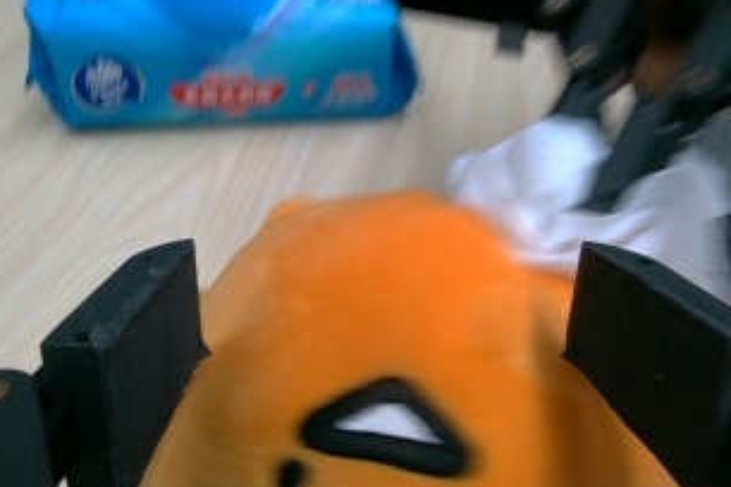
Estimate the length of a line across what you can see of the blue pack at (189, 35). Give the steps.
Actual size ≈ 18.7 cm
Endpoints: (33, 41), (400, 27)
Apparent size = √((400 − 33)² + (41 − 27)²) = 367 px
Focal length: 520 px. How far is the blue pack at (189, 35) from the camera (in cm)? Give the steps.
Depth = focal length × actual size / apparent size = 520 × 18.7 / 367 = 26.5 cm
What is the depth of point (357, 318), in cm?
9.5
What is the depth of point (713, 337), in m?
0.065
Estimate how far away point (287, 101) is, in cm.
29.1
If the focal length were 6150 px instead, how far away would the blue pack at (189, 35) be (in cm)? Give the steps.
Depth = focal length × actual size / apparent size = 6150 × 18.7 / 367 = 313.4 cm
